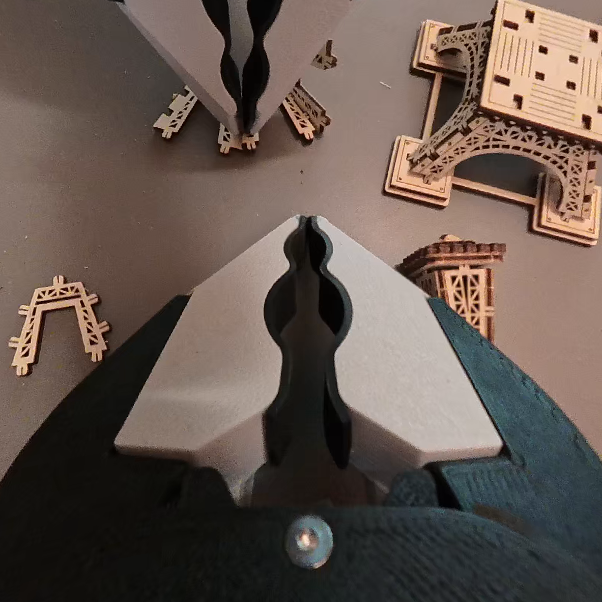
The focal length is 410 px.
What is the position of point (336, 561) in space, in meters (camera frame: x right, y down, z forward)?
(0.004, 0.030, 0.052)

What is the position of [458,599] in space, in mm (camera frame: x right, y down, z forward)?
(17, 32, 49)

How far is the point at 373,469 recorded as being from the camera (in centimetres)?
7.5

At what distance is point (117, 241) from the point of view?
0.488 ft

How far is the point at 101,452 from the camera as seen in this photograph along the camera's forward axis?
0.067 m

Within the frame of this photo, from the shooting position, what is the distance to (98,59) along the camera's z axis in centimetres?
15.9

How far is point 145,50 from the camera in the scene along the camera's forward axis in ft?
0.528

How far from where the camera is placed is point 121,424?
70 mm

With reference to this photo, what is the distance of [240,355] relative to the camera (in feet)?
0.267

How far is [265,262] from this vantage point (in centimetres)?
10.6

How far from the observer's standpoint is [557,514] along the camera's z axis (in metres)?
0.059

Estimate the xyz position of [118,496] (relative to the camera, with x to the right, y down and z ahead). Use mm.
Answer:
(-26, 27, 62)
